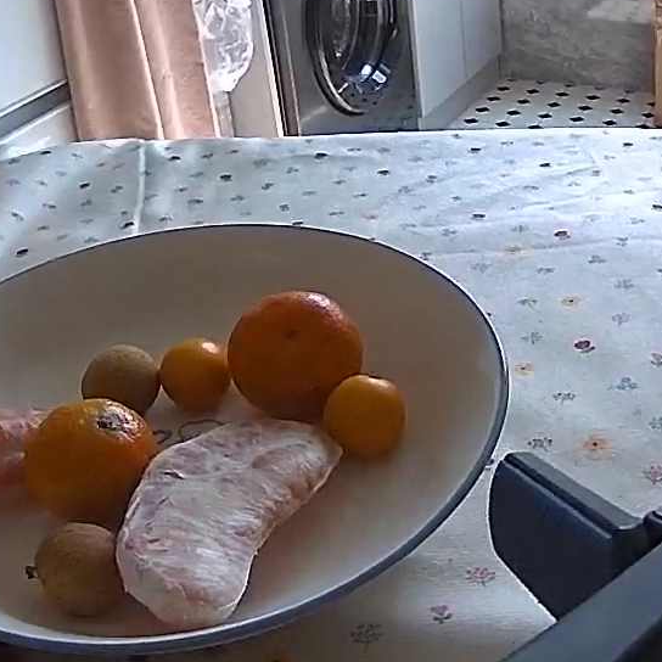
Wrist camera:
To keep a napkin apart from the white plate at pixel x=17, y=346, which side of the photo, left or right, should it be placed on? Right.
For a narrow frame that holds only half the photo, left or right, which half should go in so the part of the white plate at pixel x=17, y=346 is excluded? Right.
